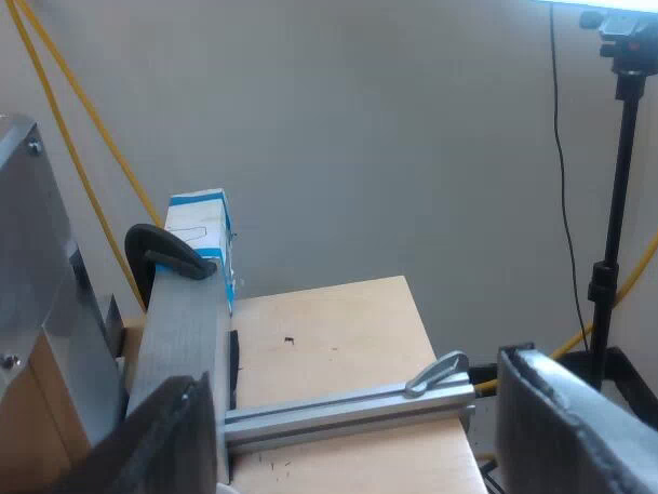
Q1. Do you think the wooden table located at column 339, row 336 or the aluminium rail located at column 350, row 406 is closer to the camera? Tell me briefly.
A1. Looks like the aluminium rail.

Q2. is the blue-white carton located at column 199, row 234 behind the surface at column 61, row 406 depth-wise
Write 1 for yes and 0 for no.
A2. 1

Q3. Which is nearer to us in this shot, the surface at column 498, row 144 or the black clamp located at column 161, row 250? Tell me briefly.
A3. Going with the black clamp located at column 161, row 250.

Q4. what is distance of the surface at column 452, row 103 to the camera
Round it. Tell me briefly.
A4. 51 inches or so.

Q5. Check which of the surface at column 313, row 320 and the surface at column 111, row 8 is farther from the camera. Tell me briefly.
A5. The surface at column 111, row 8 is the farther one.

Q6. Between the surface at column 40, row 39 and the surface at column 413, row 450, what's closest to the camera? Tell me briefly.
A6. Closer: the surface at column 413, row 450

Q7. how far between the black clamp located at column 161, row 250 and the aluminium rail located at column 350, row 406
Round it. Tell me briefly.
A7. Roughly 13 inches in a straight line.

